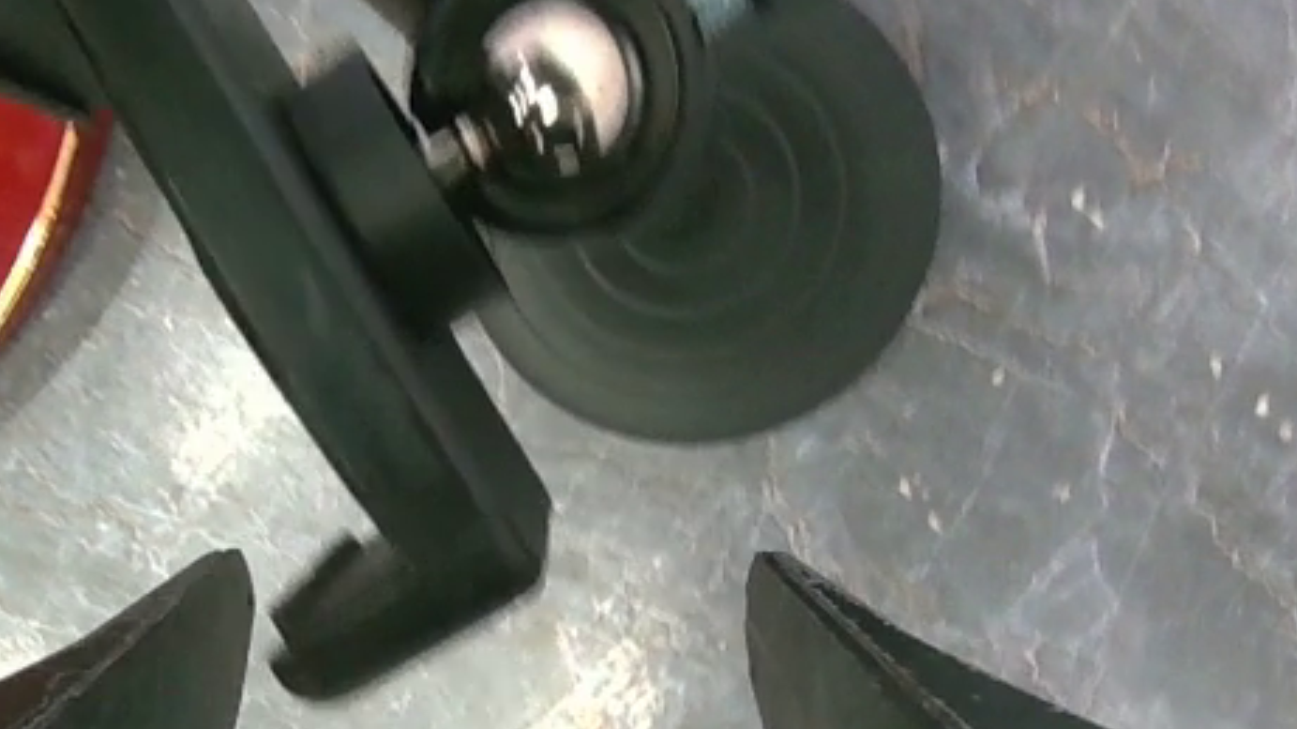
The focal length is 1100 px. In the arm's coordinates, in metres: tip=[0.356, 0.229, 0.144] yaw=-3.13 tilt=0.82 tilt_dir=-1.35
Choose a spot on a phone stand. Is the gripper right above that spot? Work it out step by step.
Phone stand: at (676, 150)
Where the gripper would land: (498, 581)
Gap right in the picture ≈ 0.027 m
Gap up in the picture ≈ 0.049 m
Picture right, in the arm's axes = (cos(yaw), sin(yaw)) = (cos(-3.13), sin(-3.13)) = (-1.000, -0.012)
Picture up, in the arm's axes = (-sin(yaw), cos(yaw)) = (0.012, -1.000)
Move = gap right × picture right + gap up × picture up = 0.027 × (-1.000, -0.012) + 0.049 × (0.012, -1.000) = (-0.026, -0.049) m
Target = tip + move = (0.356, 0.229) + (-0.026, -0.049) = (0.330, 0.180) m
Distance to move = √((-0.026)² + (-0.049)²) = 0.055 m
Lined up (within 0.02 m)? 0.055 ≥ 0.02, so no
